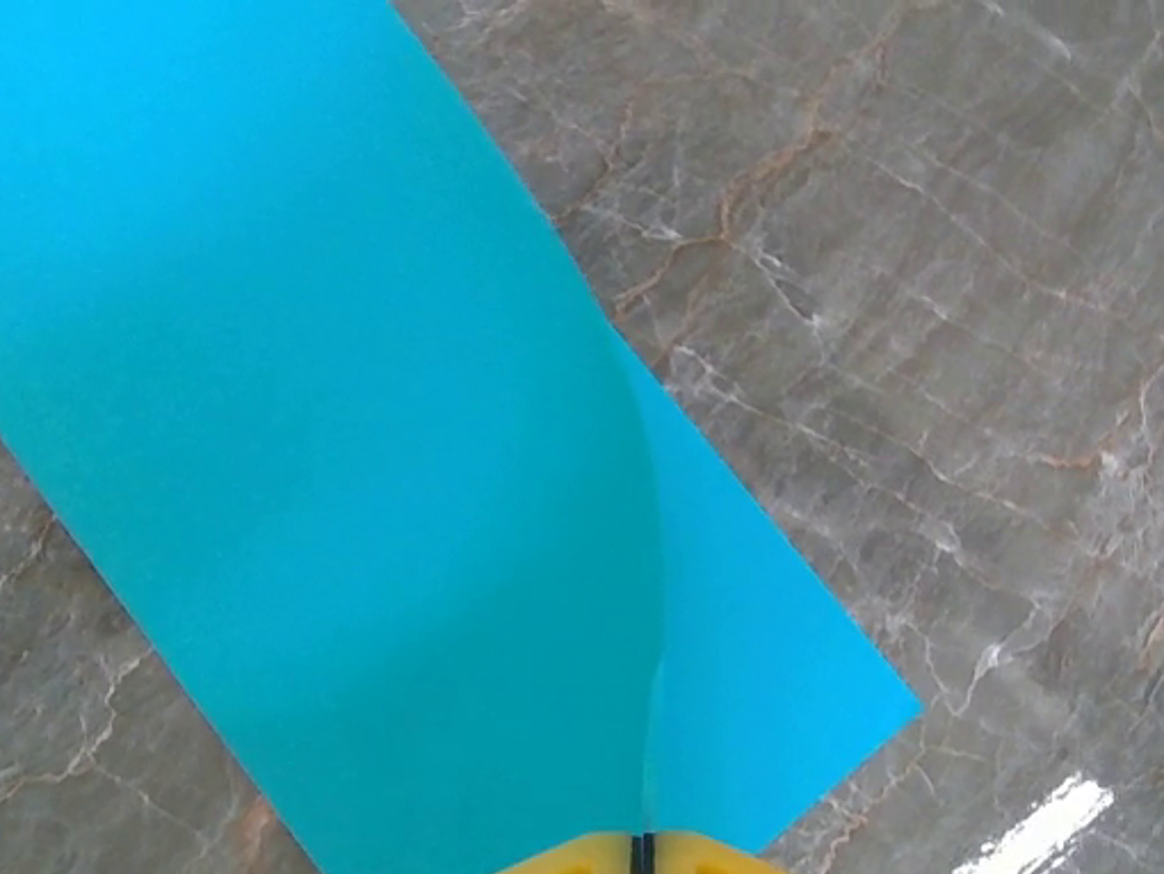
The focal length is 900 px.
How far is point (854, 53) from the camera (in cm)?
17.4
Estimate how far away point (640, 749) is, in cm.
14.9
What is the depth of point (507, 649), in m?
0.149
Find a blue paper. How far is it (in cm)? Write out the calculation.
Pixel: (238, 274)
Endpoints: (117, 592), (565, 254)
Size in the image = sqrt((565 - 117)^2 + (592 - 254)^2) = 561 px
Real size ≈ 9.6 cm
Distance = focal length * real size / size in the image = 900 * 9.6 / 561 = 15.4 cm
